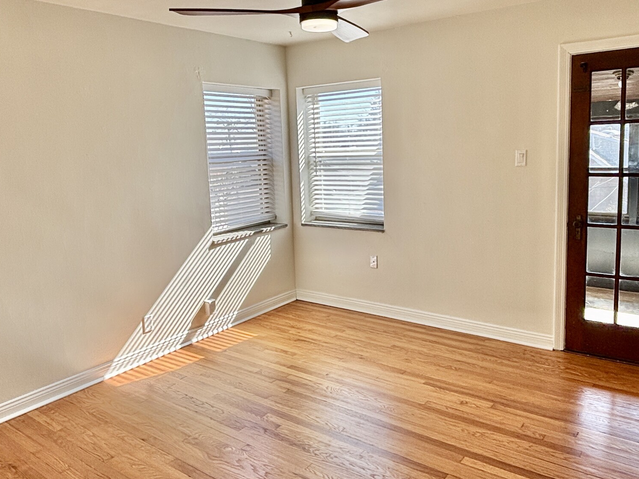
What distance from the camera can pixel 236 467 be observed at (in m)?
2.57

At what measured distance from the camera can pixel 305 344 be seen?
4069 mm

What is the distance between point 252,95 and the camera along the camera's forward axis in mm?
4596

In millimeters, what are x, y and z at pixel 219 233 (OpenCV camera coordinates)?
(-861, -54, 4423)

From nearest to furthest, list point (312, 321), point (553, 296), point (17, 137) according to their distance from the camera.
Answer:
point (17, 137), point (553, 296), point (312, 321)

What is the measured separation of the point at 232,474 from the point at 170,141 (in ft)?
7.89

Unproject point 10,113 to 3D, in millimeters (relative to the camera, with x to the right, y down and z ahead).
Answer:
(-1795, -737, 2951)

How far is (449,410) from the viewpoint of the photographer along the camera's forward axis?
299 cm

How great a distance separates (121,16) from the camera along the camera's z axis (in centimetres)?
342

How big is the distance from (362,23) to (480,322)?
2541mm

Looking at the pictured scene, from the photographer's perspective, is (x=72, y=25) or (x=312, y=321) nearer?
(x=72, y=25)

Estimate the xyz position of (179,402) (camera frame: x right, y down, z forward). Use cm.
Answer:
(-86, 101, 323)

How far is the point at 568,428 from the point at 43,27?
3.79 metres

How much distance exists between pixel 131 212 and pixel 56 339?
0.96 m

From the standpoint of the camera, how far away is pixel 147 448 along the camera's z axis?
2.76 m

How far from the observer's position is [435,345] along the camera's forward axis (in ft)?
12.9

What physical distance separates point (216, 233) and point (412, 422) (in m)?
2.32

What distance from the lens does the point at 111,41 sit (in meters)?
3.38

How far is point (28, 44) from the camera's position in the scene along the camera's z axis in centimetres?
299

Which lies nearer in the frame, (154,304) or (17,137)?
(17,137)

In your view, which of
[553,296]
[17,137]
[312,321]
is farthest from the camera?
[312,321]

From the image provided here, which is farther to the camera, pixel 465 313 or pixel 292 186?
pixel 292 186

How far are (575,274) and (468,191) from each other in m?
0.97
